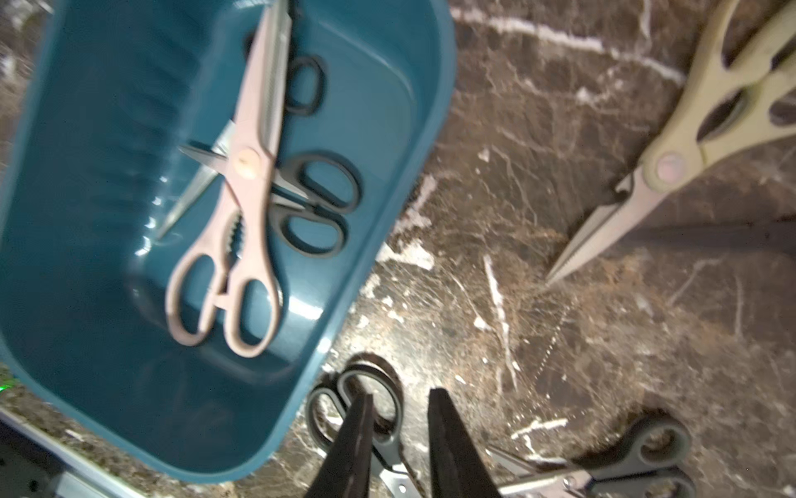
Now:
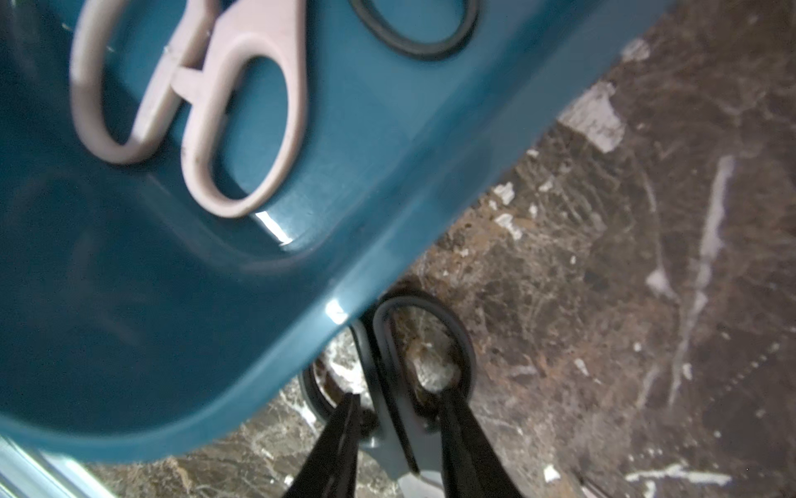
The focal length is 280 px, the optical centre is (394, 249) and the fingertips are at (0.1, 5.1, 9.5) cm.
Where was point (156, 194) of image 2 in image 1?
[214, 354]
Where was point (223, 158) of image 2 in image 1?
[244, 326]
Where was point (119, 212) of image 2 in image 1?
[199, 371]
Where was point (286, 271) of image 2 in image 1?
[289, 372]
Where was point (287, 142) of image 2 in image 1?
[273, 314]
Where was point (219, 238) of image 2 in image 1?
[251, 369]
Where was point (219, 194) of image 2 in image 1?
[247, 345]
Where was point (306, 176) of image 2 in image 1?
[287, 322]
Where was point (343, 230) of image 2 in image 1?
[310, 342]
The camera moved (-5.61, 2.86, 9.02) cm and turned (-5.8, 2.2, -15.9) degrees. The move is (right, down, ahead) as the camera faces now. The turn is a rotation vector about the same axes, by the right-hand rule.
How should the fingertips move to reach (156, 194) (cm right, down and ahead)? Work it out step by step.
Same point in image 1: (214, 354)
Lens distortion: small, but non-square pixels can throw off triangulation
Depth ≈ 10.1 cm
Right of the camera = (x − centre x) × depth / focal length = (156 − 394) × 10.1 / 280 = -8.6 cm
Down from the camera = (y − centre y) × depth / focal length = (194 − 249) × 10.1 / 280 = -2.0 cm
Offset = (right, down, depth) − fingertips = (-8.6, -2.0, 10.1) − (0.1, 5.1, 9.5) = (-8.7, -7.1, 0.6) cm
If I closed now, would that point be between the fingertips? no
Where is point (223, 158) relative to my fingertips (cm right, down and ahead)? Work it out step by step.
Same point in image 1: (244, 326)
Lens distortion: small, but non-square pixels can throw off triangulation
Depth ≈ 9.8 cm
Right of the camera ≈ -6.0 cm
Down from the camera ≈ -2.9 cm
Offset = (right, down, depth) − fingertips = (-6.0, -2.9, 9.8) − (0.1, 5.1, 9.5) = (-6.1, -8.0, 0.3) cm
If I closed now, would that point be between the fingertips? no
